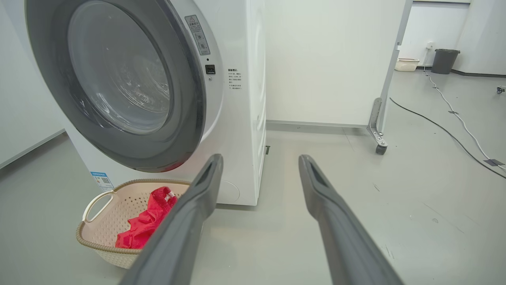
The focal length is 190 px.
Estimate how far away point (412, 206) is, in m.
0.64
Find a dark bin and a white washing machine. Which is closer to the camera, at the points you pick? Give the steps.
Dark bin: at (445, 57), depth ≈ 236.7 cm
White washing machine: at (137, 101), depth ≈ 52.4 cm
Compare the depths: 52.4 < 236.7
Closer to the camera: white washing machine
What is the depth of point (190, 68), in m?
0.32
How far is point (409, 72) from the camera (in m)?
2.45
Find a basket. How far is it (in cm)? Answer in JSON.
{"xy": [99, 230], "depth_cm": 48.8}
